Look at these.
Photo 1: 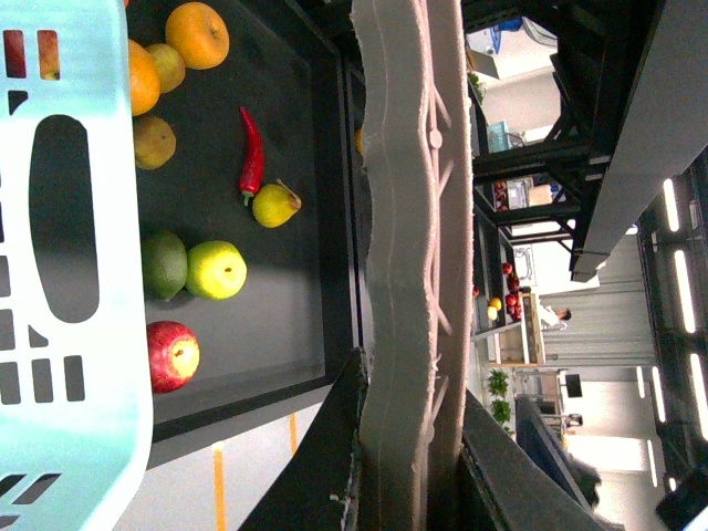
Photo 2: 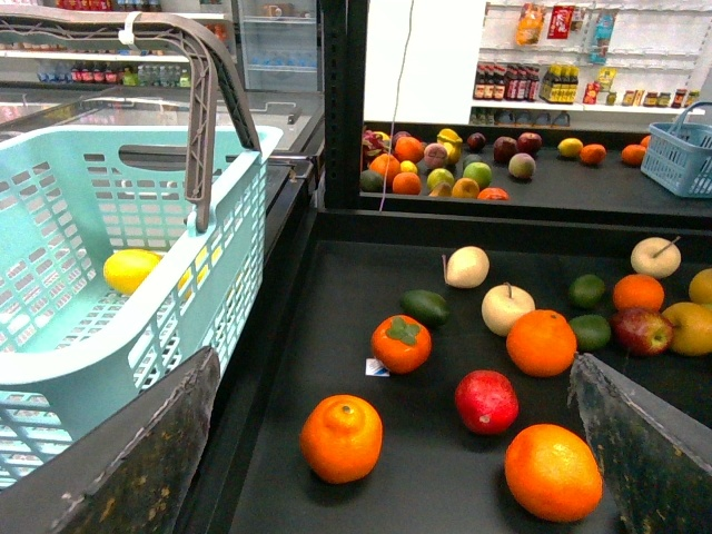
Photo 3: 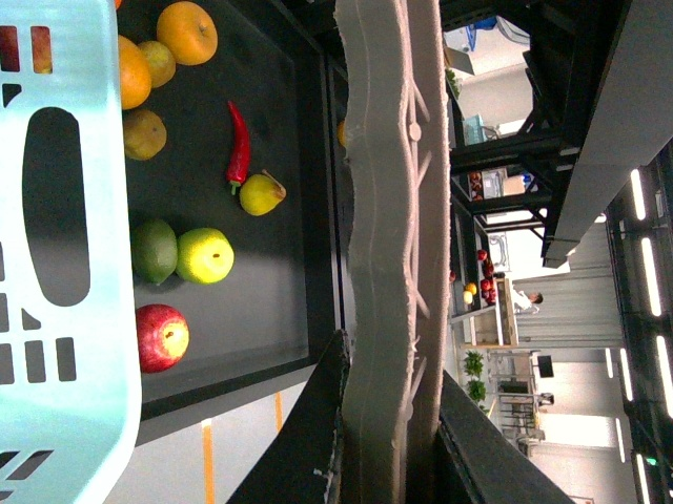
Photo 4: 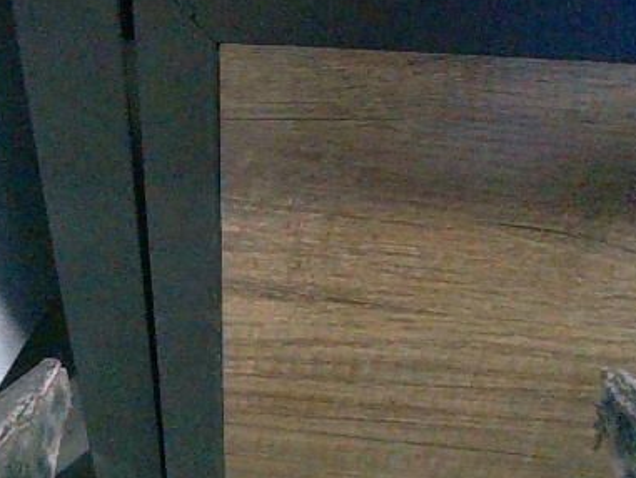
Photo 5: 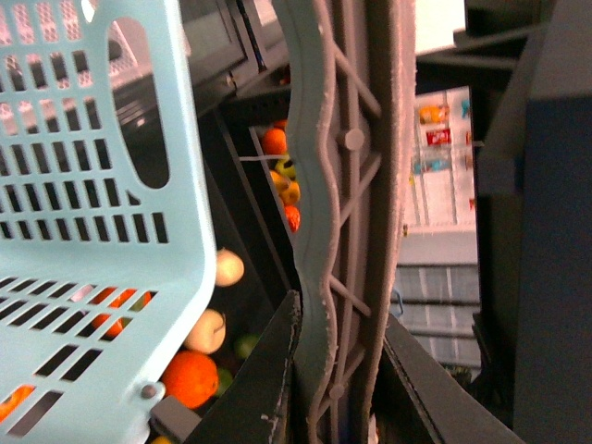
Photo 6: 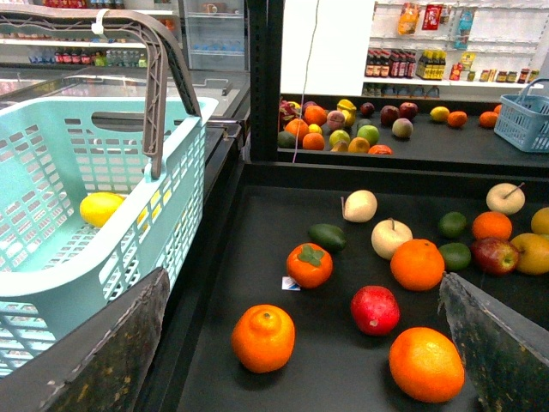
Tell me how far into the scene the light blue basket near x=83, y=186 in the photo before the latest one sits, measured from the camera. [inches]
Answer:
10.8 inches.
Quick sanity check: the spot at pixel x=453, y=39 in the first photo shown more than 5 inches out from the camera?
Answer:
no
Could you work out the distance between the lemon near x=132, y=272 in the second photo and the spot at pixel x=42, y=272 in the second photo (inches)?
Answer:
approx 3.5 inches
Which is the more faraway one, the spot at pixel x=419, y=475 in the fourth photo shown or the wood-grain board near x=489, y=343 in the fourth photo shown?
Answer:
The spot at pixel x=419, y=475 in the fourth photo shown is further.
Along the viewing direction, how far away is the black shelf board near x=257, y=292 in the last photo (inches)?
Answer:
Looks like 25.3 inches.
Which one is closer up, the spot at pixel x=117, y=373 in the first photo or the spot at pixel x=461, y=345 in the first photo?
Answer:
The spot at pixel x=461, y=345 in the first photo is nearer.
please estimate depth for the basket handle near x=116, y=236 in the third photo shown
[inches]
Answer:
It's about 8.9 inches away.
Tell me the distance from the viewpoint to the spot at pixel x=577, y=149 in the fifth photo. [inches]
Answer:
I'd say 9.1 inches.
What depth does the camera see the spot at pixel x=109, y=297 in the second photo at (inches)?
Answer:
Somewhere near 21.9 inches.
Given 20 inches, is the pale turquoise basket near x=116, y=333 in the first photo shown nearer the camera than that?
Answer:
yes
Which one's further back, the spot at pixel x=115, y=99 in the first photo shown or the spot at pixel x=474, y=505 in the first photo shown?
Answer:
The spot at pixel x=115, y=99 in the first photo shown is the more distant one.
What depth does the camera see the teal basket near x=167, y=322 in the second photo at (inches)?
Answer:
Approximately 10.7 inches.
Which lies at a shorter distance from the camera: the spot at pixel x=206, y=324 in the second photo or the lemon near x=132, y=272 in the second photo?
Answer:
The spot at pixel x=206, y=324 in the second photo is closer to the camera.
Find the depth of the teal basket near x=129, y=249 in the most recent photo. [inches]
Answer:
That's 10.7 inches.
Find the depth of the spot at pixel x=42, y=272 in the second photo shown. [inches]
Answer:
Looks like 19.0 inches.
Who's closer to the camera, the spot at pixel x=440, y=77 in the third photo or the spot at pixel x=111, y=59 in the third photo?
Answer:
Going with the spot at pixel x=440, y=77 in the third photo.
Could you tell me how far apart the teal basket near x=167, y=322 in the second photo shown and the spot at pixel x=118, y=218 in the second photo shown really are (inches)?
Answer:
13.3 inches or so.
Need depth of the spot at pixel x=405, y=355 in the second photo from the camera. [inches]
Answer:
About 24.4 inches.
